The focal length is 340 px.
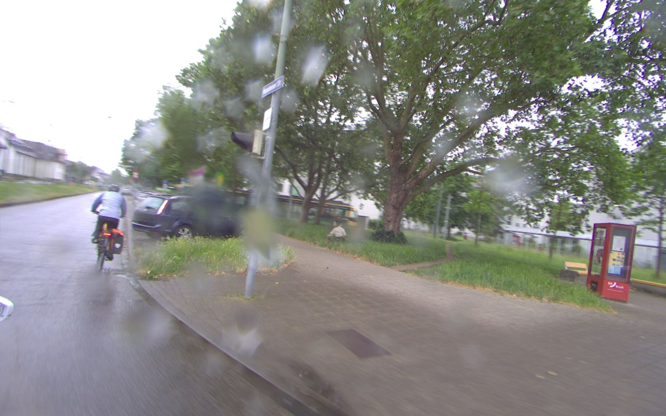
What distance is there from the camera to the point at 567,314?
294 inches

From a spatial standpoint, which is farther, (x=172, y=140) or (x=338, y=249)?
(x=172, y=140)

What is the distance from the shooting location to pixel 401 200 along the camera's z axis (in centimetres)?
1636

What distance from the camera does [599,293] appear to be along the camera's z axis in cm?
876

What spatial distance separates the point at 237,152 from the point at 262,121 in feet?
76.4

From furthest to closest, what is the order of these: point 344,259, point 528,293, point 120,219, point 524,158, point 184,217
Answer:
point 524,158 → point 344,259 → point 184,217 → point 528,293 → point 120,219

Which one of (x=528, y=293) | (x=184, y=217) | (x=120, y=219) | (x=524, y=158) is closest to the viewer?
(x=120, y=219)

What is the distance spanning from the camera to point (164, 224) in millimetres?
10412

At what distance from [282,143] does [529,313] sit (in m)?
17.9

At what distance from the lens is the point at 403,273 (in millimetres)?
10186

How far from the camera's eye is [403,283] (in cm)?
865

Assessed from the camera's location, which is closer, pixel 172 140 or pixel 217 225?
pixel 217 225

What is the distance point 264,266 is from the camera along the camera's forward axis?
8.44 metres

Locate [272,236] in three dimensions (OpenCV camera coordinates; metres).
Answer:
(-3.16, 0.93, 17.45)

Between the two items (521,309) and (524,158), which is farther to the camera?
(524,158)

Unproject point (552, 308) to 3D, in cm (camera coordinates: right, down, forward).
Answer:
(501, 202, 786)

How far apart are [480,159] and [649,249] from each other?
3540 cm

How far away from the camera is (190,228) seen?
11050 mm

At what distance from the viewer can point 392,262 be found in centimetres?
1183

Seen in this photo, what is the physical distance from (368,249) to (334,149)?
252 inches

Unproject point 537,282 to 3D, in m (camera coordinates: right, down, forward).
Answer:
(5.99, 1.85, 10.12)

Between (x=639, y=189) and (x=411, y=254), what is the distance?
1609 centimetres

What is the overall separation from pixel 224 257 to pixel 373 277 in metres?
3.78
